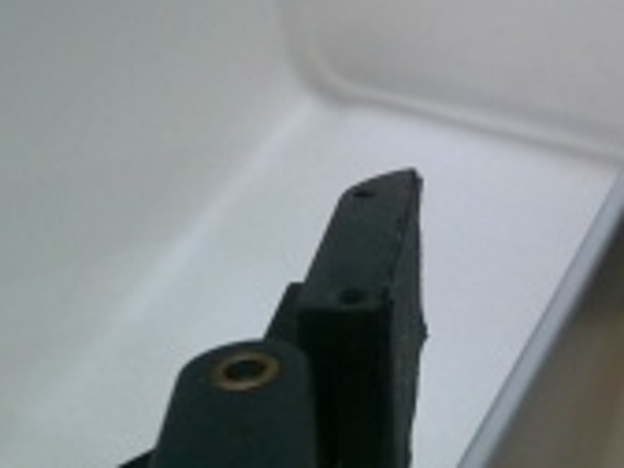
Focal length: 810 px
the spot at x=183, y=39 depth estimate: 271 millimetres
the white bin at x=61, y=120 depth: 248 millimetres
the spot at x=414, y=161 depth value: 278 millimetres
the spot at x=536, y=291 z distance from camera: 235 millimetres
